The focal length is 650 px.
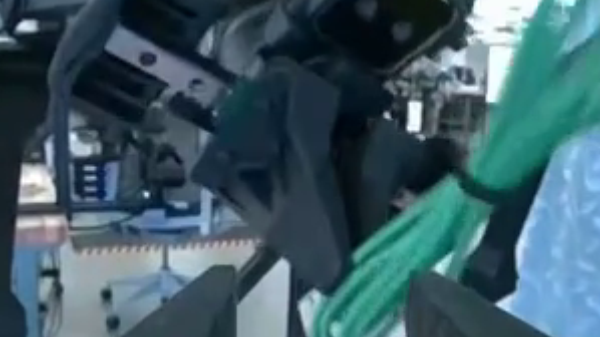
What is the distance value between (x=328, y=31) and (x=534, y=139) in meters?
0.105

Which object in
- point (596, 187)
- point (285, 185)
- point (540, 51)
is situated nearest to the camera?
point (540, 51)

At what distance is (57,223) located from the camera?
169.7 cm

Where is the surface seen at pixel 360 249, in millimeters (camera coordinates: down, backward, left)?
(26, -207, -19)

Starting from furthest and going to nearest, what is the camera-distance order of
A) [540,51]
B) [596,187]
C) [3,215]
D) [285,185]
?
[596,187], [3,215], [285,185], [540,51]

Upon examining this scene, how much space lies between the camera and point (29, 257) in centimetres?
166.2

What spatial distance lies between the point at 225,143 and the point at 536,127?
104 millimetres

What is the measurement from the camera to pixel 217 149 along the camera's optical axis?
0.760 ft

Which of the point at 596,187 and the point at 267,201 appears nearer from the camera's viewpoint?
the point at 267,201

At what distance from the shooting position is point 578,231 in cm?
255.1

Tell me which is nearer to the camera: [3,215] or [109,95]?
[109,95]

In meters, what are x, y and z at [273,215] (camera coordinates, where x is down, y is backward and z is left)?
(0.016, -0.222, 0.009)

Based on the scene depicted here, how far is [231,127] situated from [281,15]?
0.201ft

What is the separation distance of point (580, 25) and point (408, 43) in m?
0.094

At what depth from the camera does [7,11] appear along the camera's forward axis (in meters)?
0.468

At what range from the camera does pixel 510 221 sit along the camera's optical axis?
0.896 meters

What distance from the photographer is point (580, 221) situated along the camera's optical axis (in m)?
2.548

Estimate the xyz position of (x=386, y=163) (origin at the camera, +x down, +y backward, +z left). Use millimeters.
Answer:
(-2, -256, -33)

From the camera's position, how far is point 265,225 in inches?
8.82

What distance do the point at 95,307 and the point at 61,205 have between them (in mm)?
1618

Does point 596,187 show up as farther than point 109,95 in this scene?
Yes

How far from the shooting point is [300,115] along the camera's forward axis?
232 mm

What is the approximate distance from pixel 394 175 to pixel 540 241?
2610 mm
